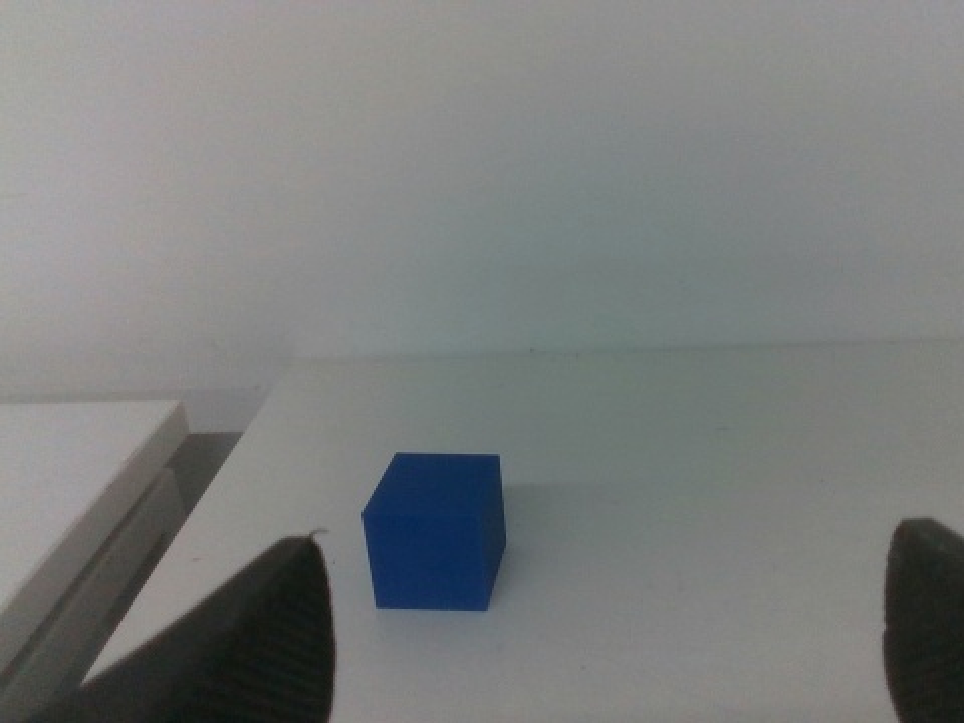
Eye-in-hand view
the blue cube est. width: 6.5 cm
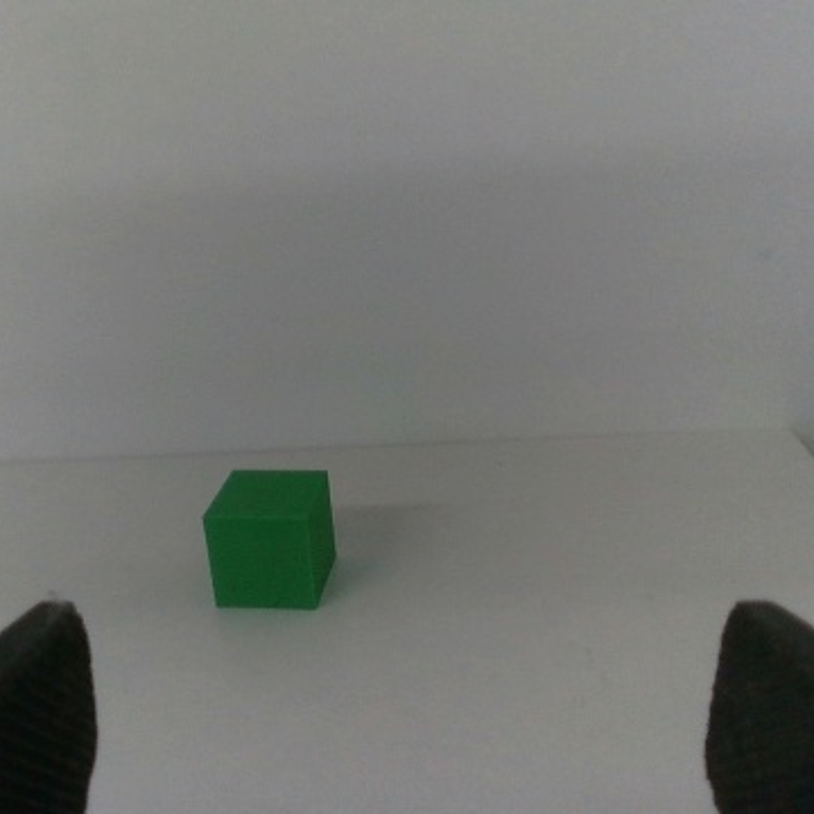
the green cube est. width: 6.4 cm
